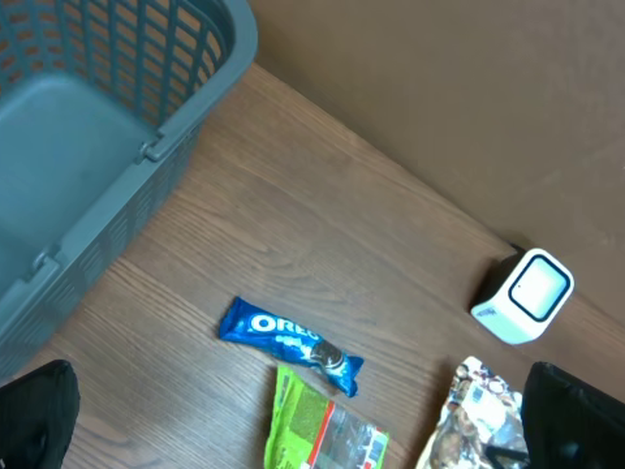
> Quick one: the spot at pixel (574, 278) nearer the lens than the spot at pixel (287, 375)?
No
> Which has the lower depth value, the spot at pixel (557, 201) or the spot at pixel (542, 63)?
spot at pixel (542, 63)
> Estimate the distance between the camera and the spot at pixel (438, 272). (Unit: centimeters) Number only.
67.1
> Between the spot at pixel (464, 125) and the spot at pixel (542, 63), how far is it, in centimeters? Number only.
13.3
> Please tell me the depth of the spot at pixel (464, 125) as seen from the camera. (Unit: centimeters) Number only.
61.0
